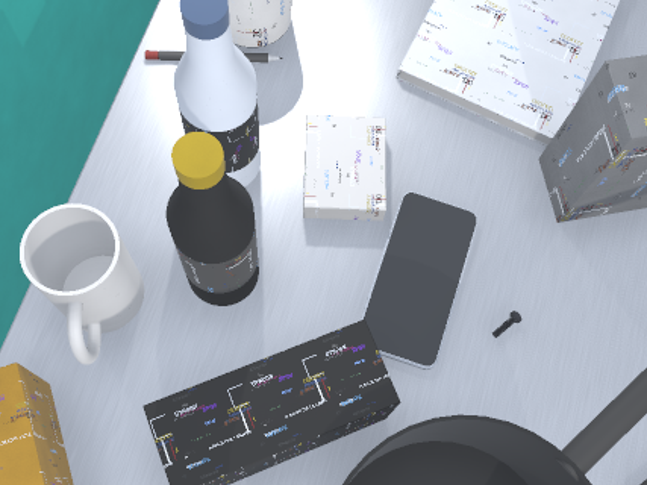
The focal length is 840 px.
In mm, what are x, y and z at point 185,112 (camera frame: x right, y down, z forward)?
(-101, -95, 617)

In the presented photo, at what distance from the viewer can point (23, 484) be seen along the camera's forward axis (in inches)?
22.11

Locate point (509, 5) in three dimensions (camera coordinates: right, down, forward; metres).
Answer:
(0.177, -0.226, 0.793)

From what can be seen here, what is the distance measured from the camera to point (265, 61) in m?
0.774

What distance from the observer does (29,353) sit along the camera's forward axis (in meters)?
0.680

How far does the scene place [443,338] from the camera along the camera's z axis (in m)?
0.692

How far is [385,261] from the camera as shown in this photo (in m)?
0.712

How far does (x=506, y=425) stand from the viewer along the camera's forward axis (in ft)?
1.852

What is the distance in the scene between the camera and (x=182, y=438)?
1.886 ft

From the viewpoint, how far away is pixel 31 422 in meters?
0.578
